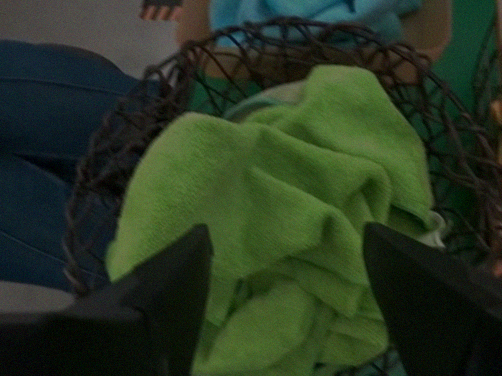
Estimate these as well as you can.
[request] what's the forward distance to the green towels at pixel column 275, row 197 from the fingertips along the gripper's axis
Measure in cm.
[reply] 8.1 cm.
